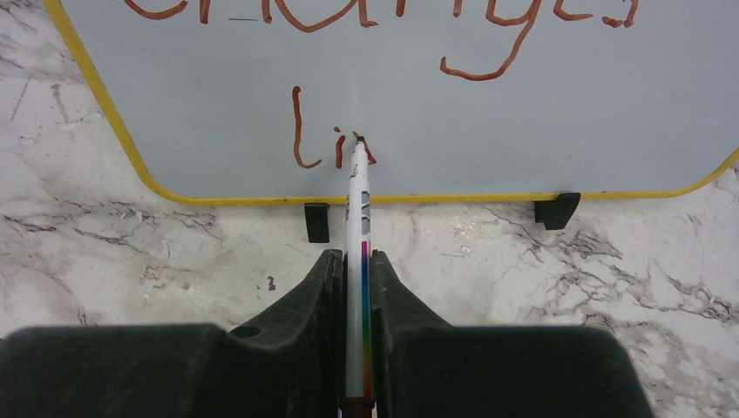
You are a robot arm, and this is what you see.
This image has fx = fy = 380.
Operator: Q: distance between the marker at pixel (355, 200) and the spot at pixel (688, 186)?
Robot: Approximately 9.1 inches.
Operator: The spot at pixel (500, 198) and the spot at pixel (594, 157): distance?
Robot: About 2.3 inches apart.
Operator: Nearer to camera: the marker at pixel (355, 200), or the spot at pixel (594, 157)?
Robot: Should be the marker at pixel (355, 200).
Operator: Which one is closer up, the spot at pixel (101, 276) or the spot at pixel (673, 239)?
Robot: That's the spot at pixel (101, 276).
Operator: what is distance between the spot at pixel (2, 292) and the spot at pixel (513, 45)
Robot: roughly 12.5 inches
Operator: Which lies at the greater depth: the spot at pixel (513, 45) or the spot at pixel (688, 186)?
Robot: The spot at pixel (688, 186), I'd say.
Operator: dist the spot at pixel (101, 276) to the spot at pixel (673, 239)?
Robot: approx 15.6 inches
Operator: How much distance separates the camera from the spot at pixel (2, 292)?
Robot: Around 8.9 inches.
